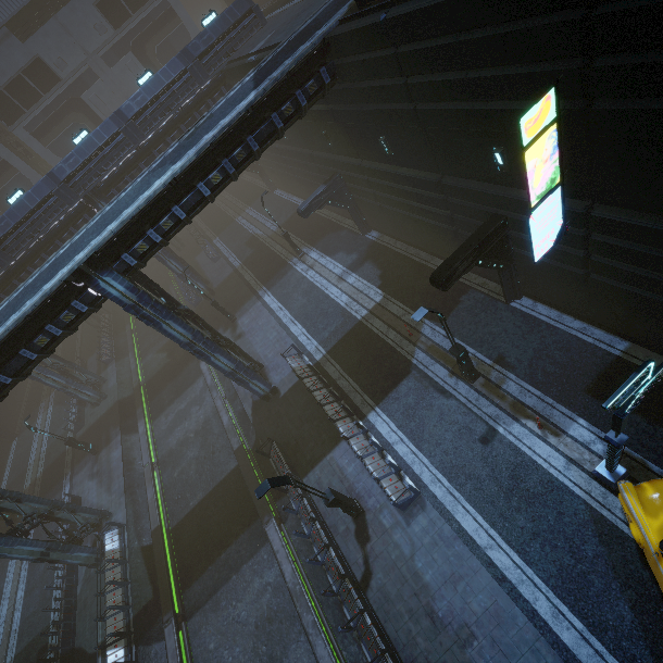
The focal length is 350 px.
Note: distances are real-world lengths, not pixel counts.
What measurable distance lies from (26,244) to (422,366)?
26602mm

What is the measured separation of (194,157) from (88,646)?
24173 millimetres

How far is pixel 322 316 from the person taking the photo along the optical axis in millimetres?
22738

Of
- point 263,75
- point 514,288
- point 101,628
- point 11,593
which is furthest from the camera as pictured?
point 11,593

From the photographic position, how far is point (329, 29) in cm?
1269

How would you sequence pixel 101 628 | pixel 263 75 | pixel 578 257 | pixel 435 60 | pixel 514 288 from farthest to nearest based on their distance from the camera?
pixel 101 628 → pixel 514 288 → pixel 263 75 → pixel 578 257 → pixel 435 60

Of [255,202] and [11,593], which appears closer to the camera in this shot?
[11,593]

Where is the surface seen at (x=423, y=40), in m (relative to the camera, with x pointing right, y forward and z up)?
(2.72, 10.34, 8.65)

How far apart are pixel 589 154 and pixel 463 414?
994 cm

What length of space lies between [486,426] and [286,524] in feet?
34.8

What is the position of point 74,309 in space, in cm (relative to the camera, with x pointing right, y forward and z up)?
(-1004, 1342, 87)

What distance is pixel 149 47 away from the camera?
4010 cm

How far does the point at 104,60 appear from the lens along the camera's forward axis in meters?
38.8

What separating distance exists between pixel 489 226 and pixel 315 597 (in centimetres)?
1649

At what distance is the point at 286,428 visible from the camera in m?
19.1

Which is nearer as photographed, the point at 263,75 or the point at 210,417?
the point at 263,75

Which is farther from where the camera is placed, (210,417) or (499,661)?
(210,417)

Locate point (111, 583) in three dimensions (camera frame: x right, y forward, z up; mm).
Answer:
(-11341, 17819, -12943)

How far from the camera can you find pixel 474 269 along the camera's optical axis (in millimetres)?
18459

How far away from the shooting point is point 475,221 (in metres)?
15.0

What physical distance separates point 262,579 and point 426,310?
14627 millimetres

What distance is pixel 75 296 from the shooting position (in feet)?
44.1

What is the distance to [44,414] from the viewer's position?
36364mm
